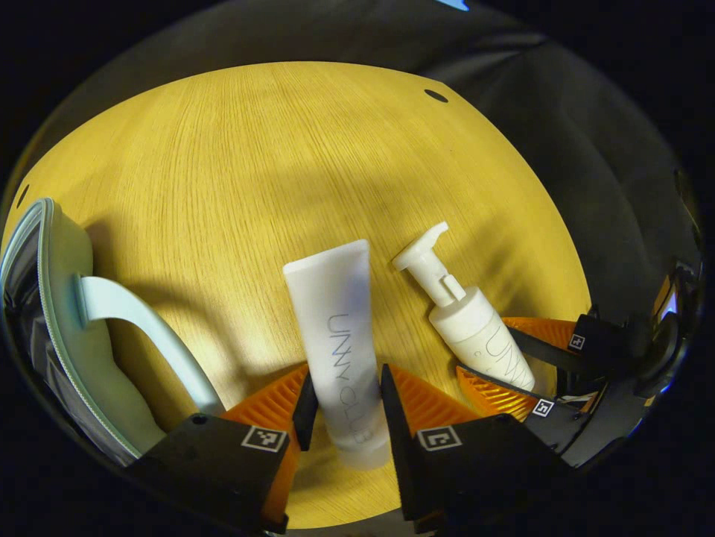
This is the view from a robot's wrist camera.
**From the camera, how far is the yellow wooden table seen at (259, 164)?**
Roughly 0.165 metres.

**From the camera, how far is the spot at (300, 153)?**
Roughly 0.180 metres.

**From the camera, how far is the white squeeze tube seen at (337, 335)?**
Roughly 0.096 metres.

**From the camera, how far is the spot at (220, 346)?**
Roughly 0.124 metres.

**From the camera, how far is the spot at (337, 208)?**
Roughly 0.177 metres.

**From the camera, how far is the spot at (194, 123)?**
Roughly 0.151 metres.

